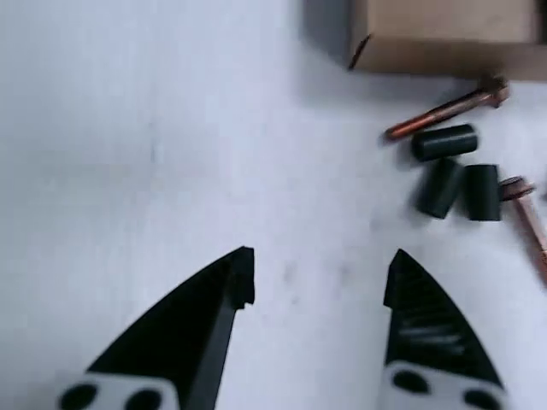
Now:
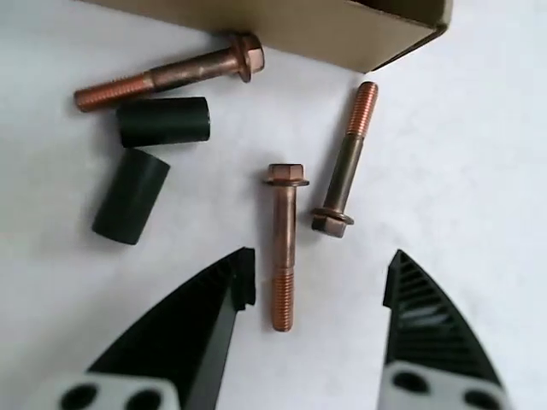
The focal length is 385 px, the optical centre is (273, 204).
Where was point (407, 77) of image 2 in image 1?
out of view
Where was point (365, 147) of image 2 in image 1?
out of view
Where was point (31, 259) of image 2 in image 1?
[356, 239]
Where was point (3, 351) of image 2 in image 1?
[346, 296]
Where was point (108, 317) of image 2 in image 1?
hidden
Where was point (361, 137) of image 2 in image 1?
out of view
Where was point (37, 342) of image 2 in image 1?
[364, 291]
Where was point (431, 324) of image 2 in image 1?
on the gripper
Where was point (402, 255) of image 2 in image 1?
on the gripper
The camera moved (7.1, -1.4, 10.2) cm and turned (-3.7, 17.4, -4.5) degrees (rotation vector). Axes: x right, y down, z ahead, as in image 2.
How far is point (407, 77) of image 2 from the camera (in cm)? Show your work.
Same point in image 1: out of view, so can't triangulate
Estimated depth ≈ 20.9 cm
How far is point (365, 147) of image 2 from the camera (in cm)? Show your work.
Same point in image 1: out of view, so can't triangulate
Estimated depth ≈ 20.0 cm
